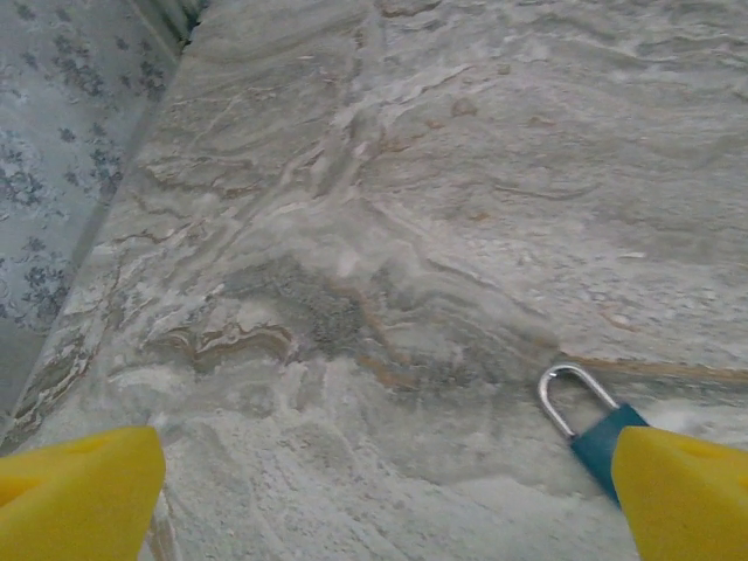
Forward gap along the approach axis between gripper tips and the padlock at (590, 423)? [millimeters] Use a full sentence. The along-axis distance from the fingertips to the padlock at (590, 423) works out to 54 millimetres.
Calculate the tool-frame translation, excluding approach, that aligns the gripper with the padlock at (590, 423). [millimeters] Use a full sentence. The sideways and vertical offset from the gripper's axis to the padlock at (590, 423) is 71 millimetres right and 41 millimetres down.
